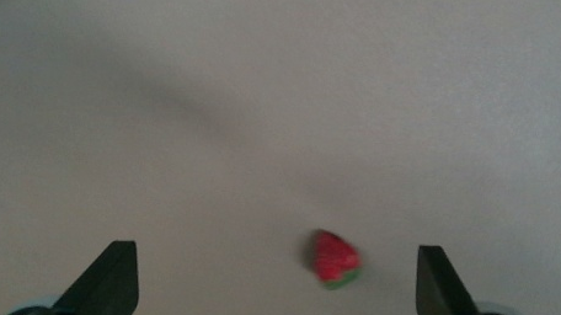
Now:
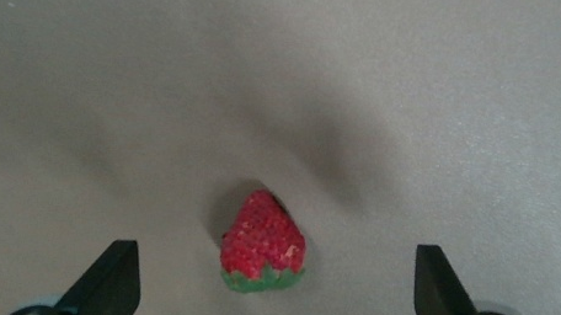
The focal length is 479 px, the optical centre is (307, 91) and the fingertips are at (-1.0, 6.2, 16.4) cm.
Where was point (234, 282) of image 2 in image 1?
[328, 285]
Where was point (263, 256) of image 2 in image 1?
[337, 265]
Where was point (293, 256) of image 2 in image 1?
[351, 261]
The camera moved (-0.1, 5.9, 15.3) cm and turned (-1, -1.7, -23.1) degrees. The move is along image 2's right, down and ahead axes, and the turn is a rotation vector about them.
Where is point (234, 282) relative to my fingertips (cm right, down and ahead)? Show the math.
In image 1: (328, 285)
Lens distortion: small
Corrected for the turn = (328, 285) rotated by (1, 1.7, 23.1) degrees = (266, 271)
Shift in x = 266 - 234 = 32 px
Pixels from centre = 266 - 307 = -41 px
Depth = (focal length · move right - pixels from centre · move ahead) / shift = (479 · (-0.1) - (-41) · 15.3) / 32 = (-47.9 - (-627.3)) / 32 = 579.4 / 32 = 18.1 cm
Right of the camera = (x - centre x) · depth / focal length = (234 - 307) · 18.1 / 479 = -2.8 cm
Down from the camera = (y - centre y) · depth / focal length = (282 - 91) · 18.1 / 479 = 7.2 cm
From the fingertips = (right, down, depth) - fingertips = (-2.8, 7.2, 18.1) - (-1.0, 6.2, 16.4) = (-1.8, 1.0, 1.7) cm
Between the fingers? no
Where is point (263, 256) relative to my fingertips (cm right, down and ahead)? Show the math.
In image 1: (337, 265)
Lens distortion: small
Corrected for the turn = (337, 265) rotated by (1, 1.7, 23.1) degrees = (282, 256)
Shift in x = 282 - 263 = 19 px
Pixels from centre = 282 - 307 = -25 px
Depth = (focal length · move right - pixels from centre · move ahead) / shift = (479 · (-0.1) - (-25) · 15.3) / 19 = (-47.9 - (-382.5)) / 19 = 334.6 / 19 = 17.6 cm
Right of the camera = (x - centre x) · depth / focal length = (263 - 307) · 17.6 / 479 = -1.6 cm
Down from the camera = (y - centre y) · depth / focal length = (256 - 91) · 17.6 / 479 = 6.1 cm
From the fingertips = (right, down, depth) - fingertips = (-1.6, 6.1, 17.6) - (-1.0, 6.2, 16.4) = (-0.6, -0.1, 1.2) cm
Between the fingers? maybe
